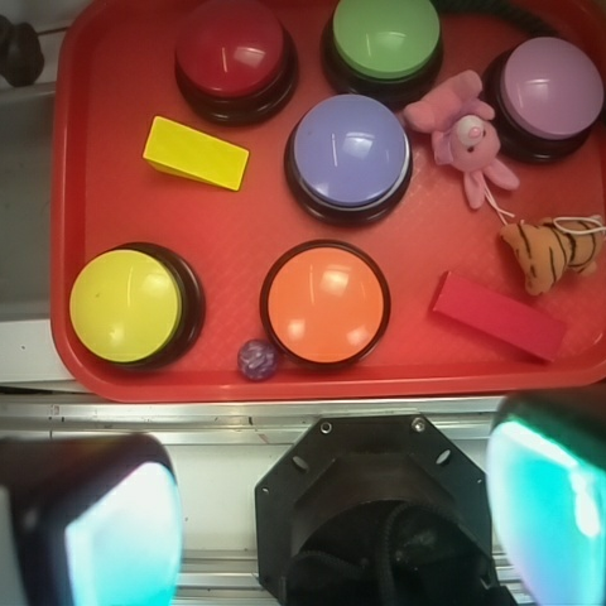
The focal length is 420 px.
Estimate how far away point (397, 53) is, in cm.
26.7
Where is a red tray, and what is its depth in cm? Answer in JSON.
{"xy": [95, 152], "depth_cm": 29.9}
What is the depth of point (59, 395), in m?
0.296
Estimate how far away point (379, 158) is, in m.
0.263
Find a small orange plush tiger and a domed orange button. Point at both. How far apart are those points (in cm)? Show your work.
Small orange plush tiger: pixel (551, 250), depth ≈ 25.7 cm
Domed orange button: pixel (327, 304), depth ≈ 25.8 cm
Difference in the image plane ≈ 14.4 cm
Depth difference = 25.8 - 25.7 = 0.1 cm
Total distance = sqrt(difference in the image plane^2 + depth difference^2) = sqrt(14.4^2 + 0.1^2) = 14.4 cm
